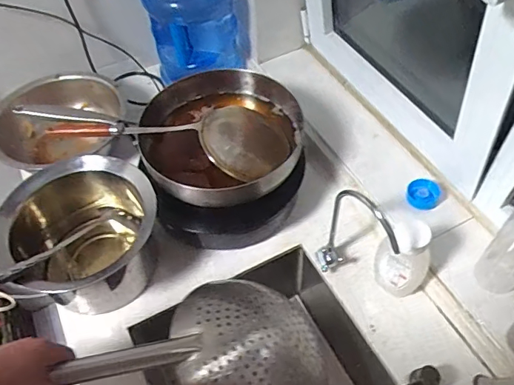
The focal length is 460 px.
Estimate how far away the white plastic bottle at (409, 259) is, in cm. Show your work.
Endpoints: (402, 220), (402, 297)
Actual size ≈ 12.7 cm
Size in the image = 297 − 220 = 77 px
Depth = focal length × actual size / size in the image = 460 × 12.7 / 77 = 75.9 cm
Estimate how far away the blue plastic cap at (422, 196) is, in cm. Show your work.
Endpoints: (406, 193), (442, 193)
Actual size ≈ 6.9 cm
Size in the image = 442 − 406 = 36 px
Depth = focal length × actual size / size in the image = 460 × 6.9 / 36 = 88.2 cm
